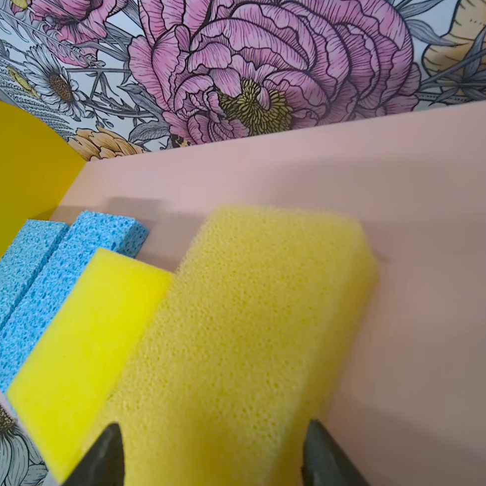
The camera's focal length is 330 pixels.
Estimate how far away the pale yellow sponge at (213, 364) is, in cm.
12.1
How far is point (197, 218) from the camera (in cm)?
20.0
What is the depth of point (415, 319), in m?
0.111
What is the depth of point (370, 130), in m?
0.162
